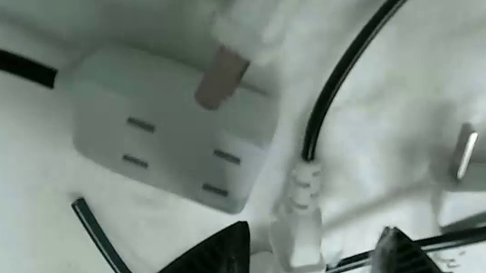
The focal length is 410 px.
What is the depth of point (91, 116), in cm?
9.8
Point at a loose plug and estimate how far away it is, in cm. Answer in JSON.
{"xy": [481, 194], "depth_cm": 10.4}
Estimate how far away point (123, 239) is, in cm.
15.6
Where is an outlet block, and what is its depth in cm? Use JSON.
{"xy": [174, 140], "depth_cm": 9.8}
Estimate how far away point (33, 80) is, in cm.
10.5
